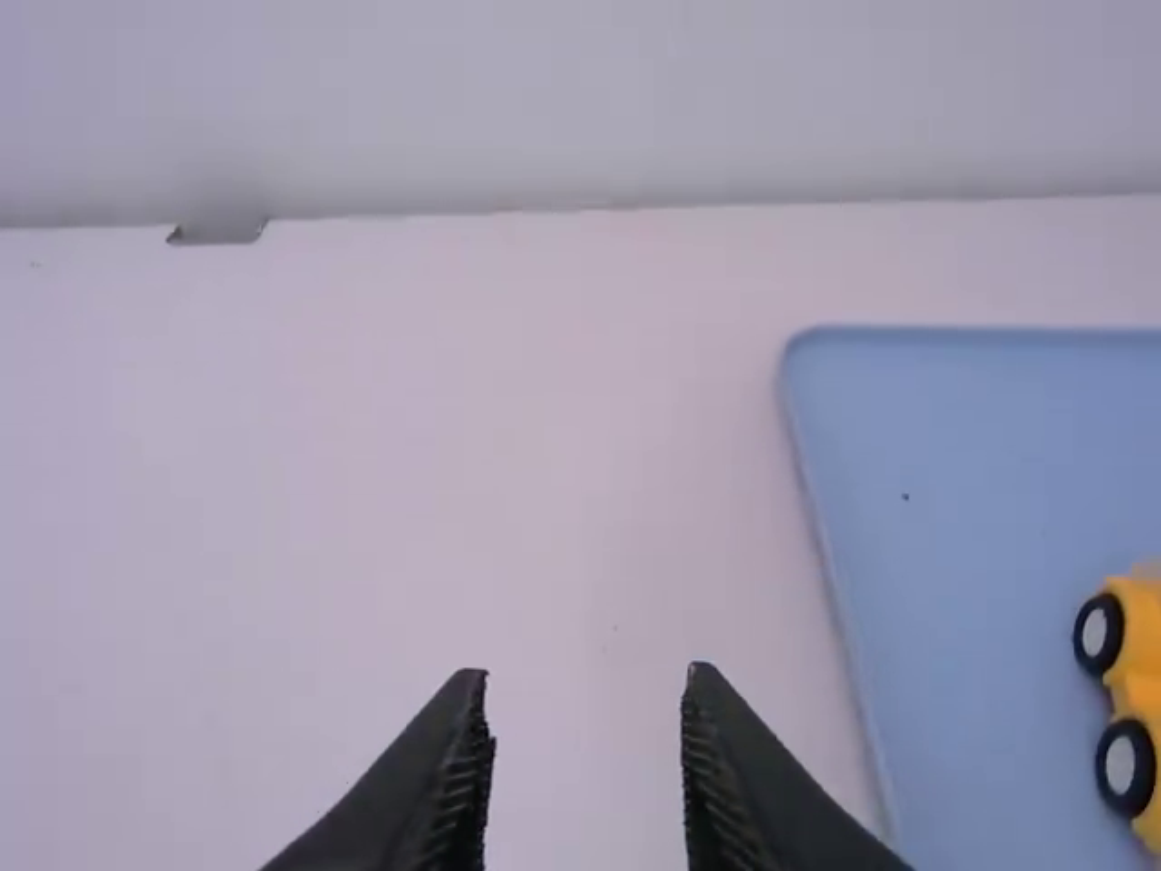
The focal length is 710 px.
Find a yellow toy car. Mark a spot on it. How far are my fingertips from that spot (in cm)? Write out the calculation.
Where the fingertips would meet: pixel (587, 704), depth ≈ 9.5 cm
Yellow toy car: pixel (1118, 621), depth ≈ 24.3 cm
Ahead = object depth − fingertip depth = 24.3 − 9.5 = 14.8 cm
Right of the fingertips ≈ 18.4 cm
Down from the fingertips ≈ 2.6 cm
Total distance = √(ahead² + right² + down²) = √(14.8² + 18.4² + 2.6²) = 23.8 cm
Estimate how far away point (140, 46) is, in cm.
45.5
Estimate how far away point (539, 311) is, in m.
0.43
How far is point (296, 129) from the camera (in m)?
0.50
